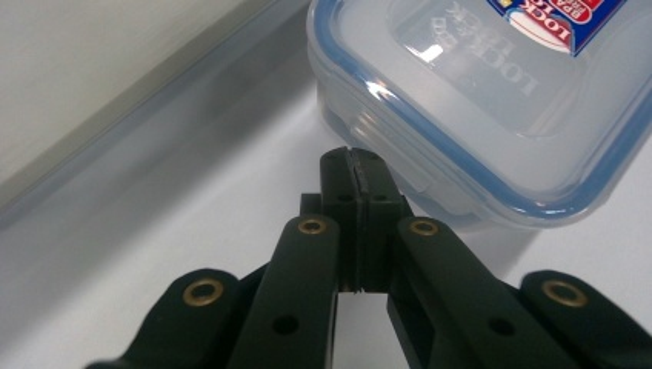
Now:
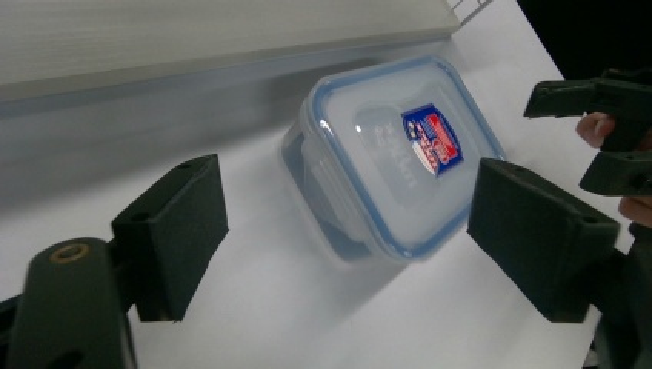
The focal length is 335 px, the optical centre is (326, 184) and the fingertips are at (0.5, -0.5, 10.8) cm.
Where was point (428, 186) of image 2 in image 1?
[562, 78]
